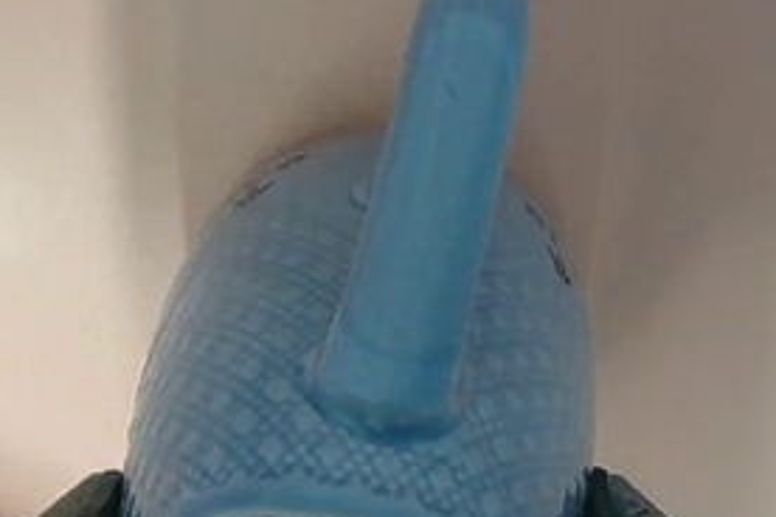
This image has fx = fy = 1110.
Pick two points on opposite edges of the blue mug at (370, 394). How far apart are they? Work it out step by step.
Real size ≈ 5.7 cm
Edges: (147, 360), (591, 428)
Apparent size = sqrt((591 - 147)^2 + (428 - 360)^2) = 449 px
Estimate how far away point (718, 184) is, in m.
0.184
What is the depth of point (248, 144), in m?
0.189
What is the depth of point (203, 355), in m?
0.132
